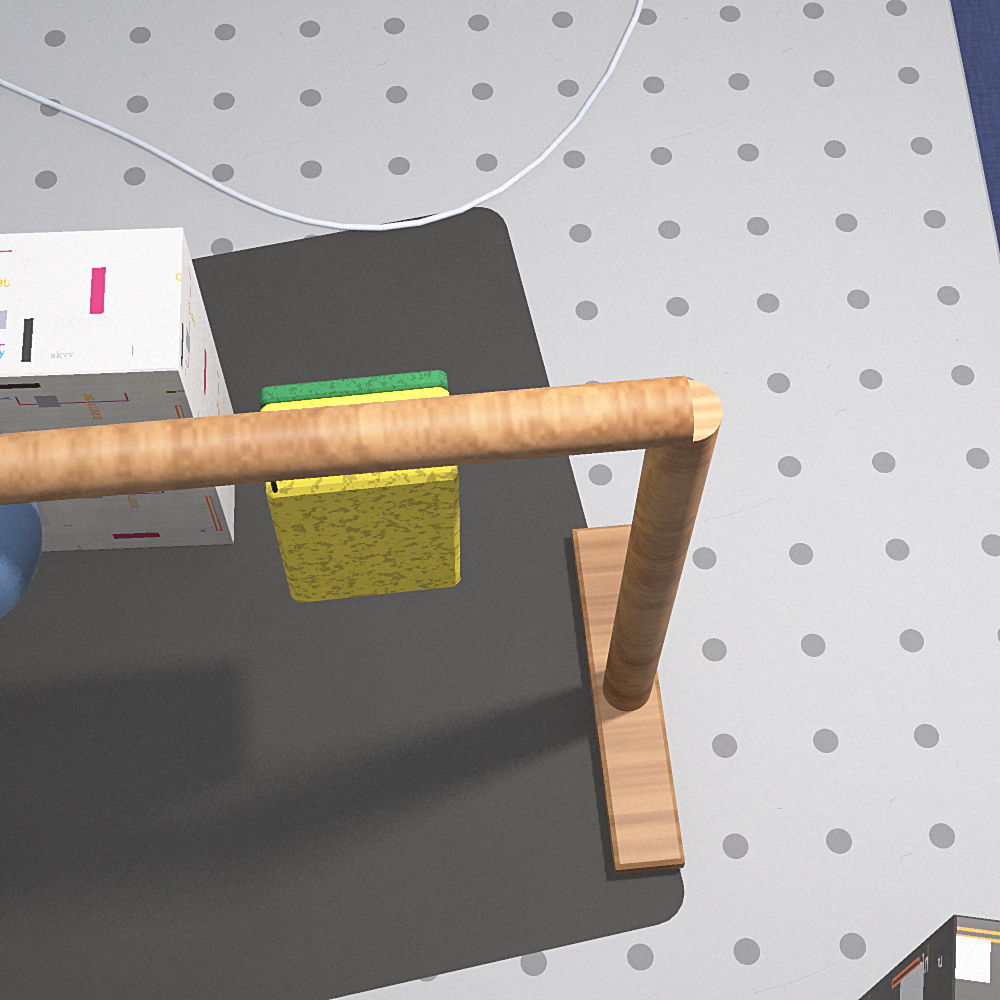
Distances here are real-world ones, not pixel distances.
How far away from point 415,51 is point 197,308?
279mm

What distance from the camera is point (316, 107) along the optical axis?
0.951 meters

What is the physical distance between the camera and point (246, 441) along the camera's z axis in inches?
21.45

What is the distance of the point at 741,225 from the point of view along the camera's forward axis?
92.2 centimetres

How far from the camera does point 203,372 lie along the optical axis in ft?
2.506

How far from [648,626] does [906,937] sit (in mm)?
192

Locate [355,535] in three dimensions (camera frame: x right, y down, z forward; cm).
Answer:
(-5.0, 1.2, 61.9)

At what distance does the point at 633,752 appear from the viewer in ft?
2.600

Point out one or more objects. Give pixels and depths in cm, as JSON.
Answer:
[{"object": "box", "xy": [109, 365], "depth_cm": 69.2}]

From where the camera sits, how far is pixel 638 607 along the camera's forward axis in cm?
68.8

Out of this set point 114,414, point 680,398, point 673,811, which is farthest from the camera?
point 673,811

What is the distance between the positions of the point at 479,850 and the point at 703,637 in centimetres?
14.2

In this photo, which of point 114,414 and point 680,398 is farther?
point 114,414

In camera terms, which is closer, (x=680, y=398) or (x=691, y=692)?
(x=680, y=398)

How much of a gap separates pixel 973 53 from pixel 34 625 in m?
1.357

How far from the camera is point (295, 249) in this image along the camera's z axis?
0.914 metres

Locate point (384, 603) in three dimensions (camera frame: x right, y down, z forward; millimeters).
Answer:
(-53, 48, 834)

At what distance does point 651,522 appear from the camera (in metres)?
0.618
